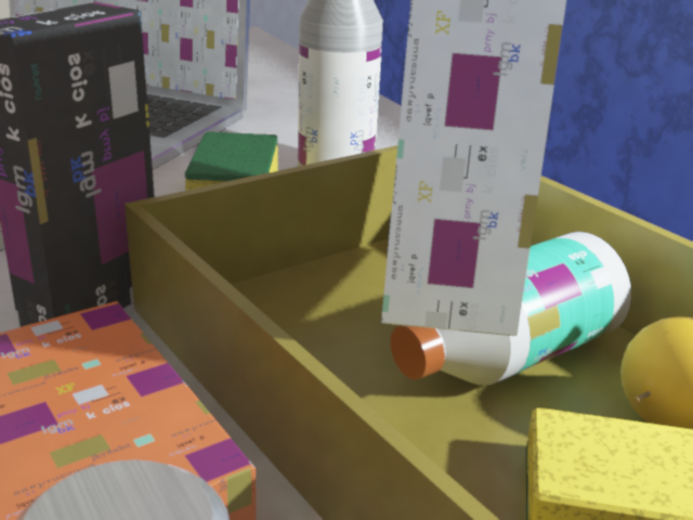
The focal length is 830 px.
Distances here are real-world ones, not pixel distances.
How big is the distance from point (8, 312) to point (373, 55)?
0.350 m

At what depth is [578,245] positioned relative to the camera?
490 mm

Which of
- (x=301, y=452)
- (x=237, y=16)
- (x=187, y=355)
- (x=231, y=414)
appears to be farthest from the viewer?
(x=237, y=16)

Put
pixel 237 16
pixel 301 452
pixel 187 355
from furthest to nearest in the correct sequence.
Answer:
1. pixel 237 16
2. pixel 187 355
3. pixel 301 452

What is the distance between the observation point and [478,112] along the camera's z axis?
1.109ft

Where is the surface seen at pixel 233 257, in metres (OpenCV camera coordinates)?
(-0.076, -0.002, 0.557)

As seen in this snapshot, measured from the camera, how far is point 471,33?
1.080ft

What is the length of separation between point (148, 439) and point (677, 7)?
2.285 ft

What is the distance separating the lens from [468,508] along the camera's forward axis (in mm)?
287

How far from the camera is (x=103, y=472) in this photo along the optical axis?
21.2 centimetres

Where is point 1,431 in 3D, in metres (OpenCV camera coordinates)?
(-0.142, 0.071, 0.341)

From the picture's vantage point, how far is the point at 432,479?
0.300m

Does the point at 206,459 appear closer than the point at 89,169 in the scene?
Yes

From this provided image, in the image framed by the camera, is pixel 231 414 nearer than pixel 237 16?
Yes

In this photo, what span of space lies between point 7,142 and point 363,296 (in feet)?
0.788

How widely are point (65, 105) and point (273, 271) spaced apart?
0.190 m

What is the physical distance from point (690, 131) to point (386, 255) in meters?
0.396

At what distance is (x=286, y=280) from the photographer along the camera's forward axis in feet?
1.881

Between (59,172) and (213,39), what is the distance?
44.6 cm

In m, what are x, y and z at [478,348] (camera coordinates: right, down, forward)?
(0.070, 0.047, 0.438)

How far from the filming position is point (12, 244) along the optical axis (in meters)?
0.481

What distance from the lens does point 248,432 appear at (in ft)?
1.407
